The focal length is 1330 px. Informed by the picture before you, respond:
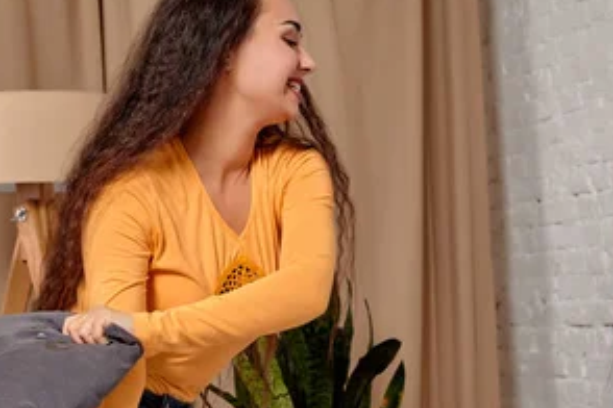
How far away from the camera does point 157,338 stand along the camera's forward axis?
1.78 metres

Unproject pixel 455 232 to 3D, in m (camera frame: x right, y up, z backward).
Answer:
(0.47, -0.09, -4.21)

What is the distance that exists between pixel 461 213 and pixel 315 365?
1078 millimetres

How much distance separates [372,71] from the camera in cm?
417

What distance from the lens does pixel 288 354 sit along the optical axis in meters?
3.29

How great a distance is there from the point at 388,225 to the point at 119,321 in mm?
2408

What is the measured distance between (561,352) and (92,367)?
2515mm

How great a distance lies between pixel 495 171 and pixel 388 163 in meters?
0.40

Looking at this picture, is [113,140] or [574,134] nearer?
[113,140]

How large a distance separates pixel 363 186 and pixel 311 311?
223 centimetres

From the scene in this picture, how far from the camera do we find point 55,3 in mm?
3805

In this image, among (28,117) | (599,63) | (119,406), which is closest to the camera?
(119,406)

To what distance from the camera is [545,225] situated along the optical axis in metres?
4.05

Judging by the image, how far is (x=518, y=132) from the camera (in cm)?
419

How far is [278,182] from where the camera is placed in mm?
2040

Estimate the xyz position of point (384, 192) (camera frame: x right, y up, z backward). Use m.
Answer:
(0.24, 0.04, -4.12)

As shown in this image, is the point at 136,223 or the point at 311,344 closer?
the point at 136,223

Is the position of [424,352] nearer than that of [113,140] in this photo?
No

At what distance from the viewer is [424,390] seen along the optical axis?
4.13 meters

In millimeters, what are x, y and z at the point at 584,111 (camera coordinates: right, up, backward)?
(811, 271, -3854)

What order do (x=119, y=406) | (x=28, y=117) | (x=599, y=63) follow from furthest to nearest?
(x=599, y=63) > (x=28, y=117) > (x=119, y=406)

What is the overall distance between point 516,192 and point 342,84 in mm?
655

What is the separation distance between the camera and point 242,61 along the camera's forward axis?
200 centimetres
